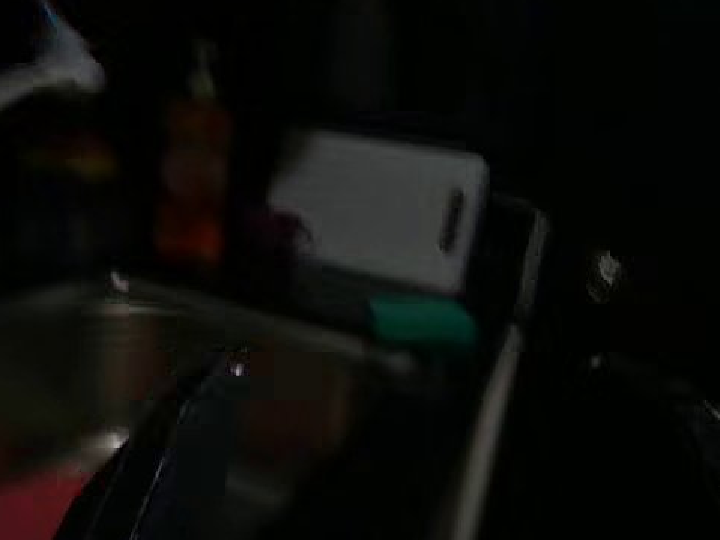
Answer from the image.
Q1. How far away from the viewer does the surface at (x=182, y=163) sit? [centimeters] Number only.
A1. 76.1

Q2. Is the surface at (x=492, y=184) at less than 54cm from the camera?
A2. No

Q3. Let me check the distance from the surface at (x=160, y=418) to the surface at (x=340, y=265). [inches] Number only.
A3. 32.4

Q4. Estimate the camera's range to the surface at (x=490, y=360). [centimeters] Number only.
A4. 60.2

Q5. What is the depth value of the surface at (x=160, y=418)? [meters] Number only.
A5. 0.083

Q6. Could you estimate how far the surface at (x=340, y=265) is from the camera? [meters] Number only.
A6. 0.906

